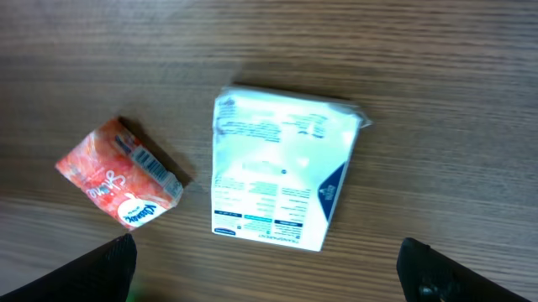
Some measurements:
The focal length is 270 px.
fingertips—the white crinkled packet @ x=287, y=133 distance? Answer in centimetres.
7.1
